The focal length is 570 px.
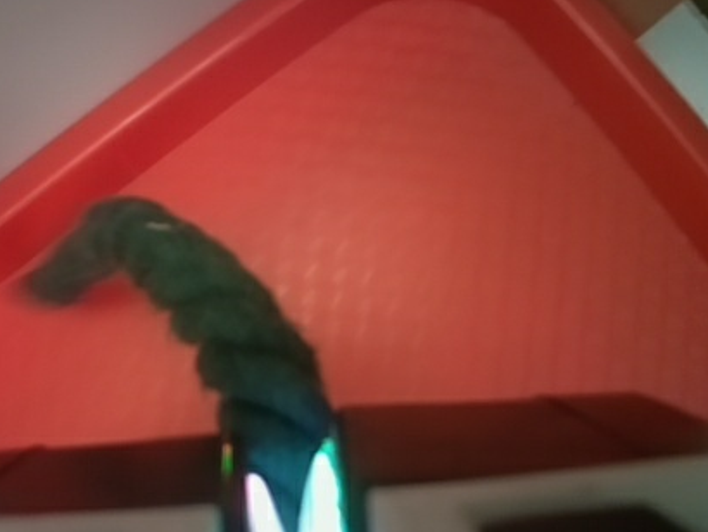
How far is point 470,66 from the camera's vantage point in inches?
7.34

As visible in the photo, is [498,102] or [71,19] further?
[498,102]

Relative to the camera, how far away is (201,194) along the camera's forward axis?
6.88 inches

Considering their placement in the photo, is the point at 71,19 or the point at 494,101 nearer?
the point at 71,19

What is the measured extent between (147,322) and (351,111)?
0.092m

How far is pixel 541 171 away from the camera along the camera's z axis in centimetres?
18.5

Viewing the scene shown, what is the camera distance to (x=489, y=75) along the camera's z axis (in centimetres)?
18.7

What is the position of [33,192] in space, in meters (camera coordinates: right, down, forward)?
(-0.093, -0.022, 0.157)

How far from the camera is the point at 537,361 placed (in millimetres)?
179

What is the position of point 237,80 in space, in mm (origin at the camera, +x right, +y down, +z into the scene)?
(-36, -58, 175)

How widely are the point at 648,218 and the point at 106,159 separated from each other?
0.557ft

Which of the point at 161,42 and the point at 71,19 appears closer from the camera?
the point at 71,19

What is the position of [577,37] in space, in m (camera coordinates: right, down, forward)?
(0.069, -0.071, 0.180)

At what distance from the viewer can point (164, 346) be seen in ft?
0.552

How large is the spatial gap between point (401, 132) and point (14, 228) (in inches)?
4.79

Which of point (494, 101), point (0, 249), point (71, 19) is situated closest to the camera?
point (71, 19)

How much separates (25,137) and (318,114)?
3.44 inches

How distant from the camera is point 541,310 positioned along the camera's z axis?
18.1cm

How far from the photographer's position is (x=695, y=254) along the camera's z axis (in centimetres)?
18.7

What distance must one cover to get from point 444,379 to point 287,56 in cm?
11.2

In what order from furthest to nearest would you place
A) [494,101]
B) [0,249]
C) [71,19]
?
[494,101] → [0,249] → [71,19]

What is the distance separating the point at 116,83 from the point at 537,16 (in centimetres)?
13.2

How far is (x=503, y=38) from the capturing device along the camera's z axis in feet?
0.618
